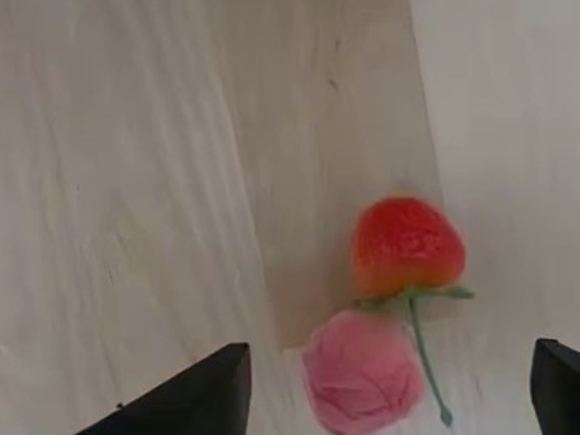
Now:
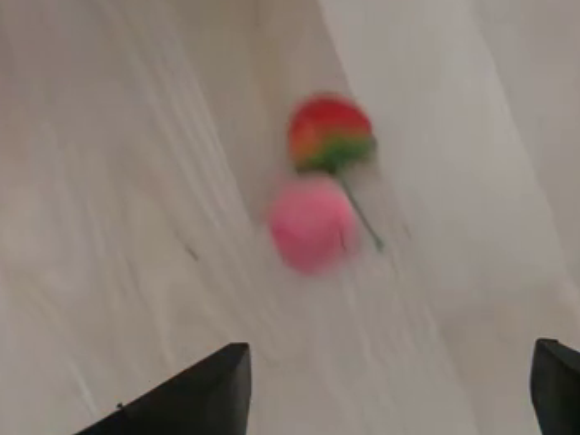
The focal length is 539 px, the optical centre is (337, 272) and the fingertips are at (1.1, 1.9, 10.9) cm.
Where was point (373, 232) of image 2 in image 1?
[440, 398]
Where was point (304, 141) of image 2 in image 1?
[375, 267]
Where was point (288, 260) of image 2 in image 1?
[323, 410]
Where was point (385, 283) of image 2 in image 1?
out of view
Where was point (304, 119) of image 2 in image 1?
[379, 237]
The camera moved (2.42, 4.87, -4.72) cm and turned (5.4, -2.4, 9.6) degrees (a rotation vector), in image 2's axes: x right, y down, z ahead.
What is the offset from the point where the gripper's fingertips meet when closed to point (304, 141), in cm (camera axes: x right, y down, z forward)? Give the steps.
In image 1: (375, 267)
Lens distortion: small
With the camera's turn undone = (375, 267) rotated by (-5.4, 2.4, -9.6) degrees = (401, 310)
Parallax in y = 310 − 141 = 169 px
Pixels from centre = 310 − 272 = 38 px
Depth = (focal length × move down − pixels from centre × move ahead) ÷ parallax = (539 × 4.87 − 38 × (-4.72)) ÷ 169 = (2624.93 − (-179.36)) ÷ 169 = 2804.29 ÷ 169 = 16.6 cm
Right of the camera = (x − centre x) × depth ÷ focal length = (304 − 337) × 16.6 ÷ 539 = -1.0 cm
Down from the camera = (y − centre y) × depth ÷ focal length = (141 − 272) × 16.6 ÷ 539 = -4.0 cm
Offset = (right, down, depth) − fingertips = (-1.0, -4.0, 16.6) − (1.1, 1.9, 10.9) = (-2.1, -5.9, 5.7) cm
Would the fingertips close on that exact spot? no
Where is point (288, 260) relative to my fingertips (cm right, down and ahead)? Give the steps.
In image 1: (323, 410)
Lens distortion: small
With the camera's turn undone = (323, 410) rotated by (-5.4, 2.4, -9.6) degrees = (374, 464)
Parallax in y = 464 − 260 = 204 px
Pixels from centre = 464 − 272 = 192 px
Depth = (focal length × move down − pixels from centre × move ahead) ÷ parallax = (539 × 4.87 − 192 × (-4.72)) ÷ 204 = (2624.93 − (-906.24)) ÷ 204 = 3531.17 ÷ 204 = 17.3 cm
Right of the camera = (x − centre x) × depth ÷ focal length = (288 − 337) × 17.3 ÷ 539 = -1.6 cm
Down from the camera = (y − centre y) × depth ÷ focal length = (260 − 272) × 17.3 ÷ 539 = -0.4 cm
Offset = (right, down, depth) − fingertips = (-1.6, -0.4, 17.3) − (1.1, 1.9, 10.9) = (-2.7, -2.3, 6.4) cm
Would the fingertips close on that exact spot? no
